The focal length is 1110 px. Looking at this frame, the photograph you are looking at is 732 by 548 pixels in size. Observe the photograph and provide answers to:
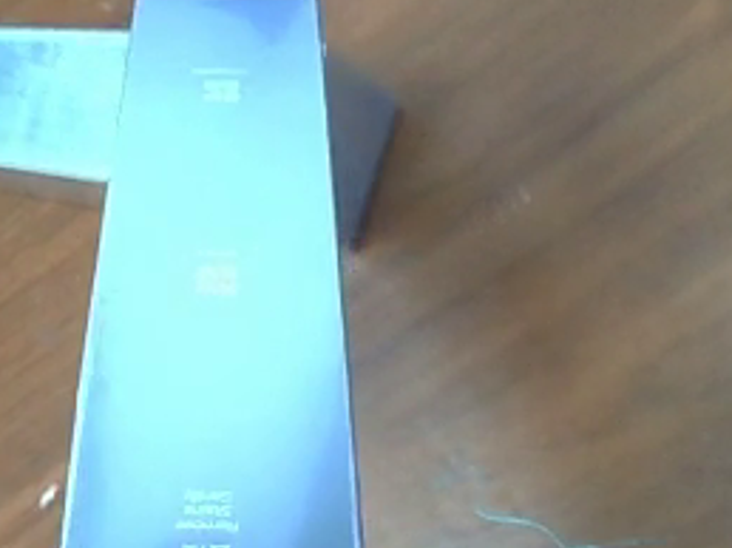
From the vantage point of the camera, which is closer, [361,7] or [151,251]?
[151,251]

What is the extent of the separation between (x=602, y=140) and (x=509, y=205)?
0.027 m

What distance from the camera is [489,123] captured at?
292mm

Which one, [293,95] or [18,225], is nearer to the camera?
[293,95]

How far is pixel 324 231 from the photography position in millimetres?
176

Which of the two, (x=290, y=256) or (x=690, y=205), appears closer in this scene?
(x=290, y=256)

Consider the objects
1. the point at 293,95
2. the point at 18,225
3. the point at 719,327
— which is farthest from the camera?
the point at 18,225

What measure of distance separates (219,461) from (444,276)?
15.1cm

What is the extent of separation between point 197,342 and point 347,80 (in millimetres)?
148

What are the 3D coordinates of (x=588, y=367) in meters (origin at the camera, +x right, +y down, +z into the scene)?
(0.051, 0.022, 0.258)

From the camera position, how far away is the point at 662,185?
0.262m

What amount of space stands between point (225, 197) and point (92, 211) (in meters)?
0.195

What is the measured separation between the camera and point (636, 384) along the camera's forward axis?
251 millimetres

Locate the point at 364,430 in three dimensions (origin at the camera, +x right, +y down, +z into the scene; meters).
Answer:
(-0.001, 0.040, 0.284)

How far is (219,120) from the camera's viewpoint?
0.643 feet

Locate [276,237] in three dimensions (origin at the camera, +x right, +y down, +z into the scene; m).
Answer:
(-0.014, -0.005, 0.175)

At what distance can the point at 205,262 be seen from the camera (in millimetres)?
169

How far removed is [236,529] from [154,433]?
0.019m

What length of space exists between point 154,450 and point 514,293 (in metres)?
0.147

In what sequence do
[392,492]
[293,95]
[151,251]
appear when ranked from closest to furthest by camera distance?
[151,251]
[293,95]
[392,492]

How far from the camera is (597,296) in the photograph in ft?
0.862

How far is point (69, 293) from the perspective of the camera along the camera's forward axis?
0.358 metres

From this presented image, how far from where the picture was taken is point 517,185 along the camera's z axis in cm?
28.2
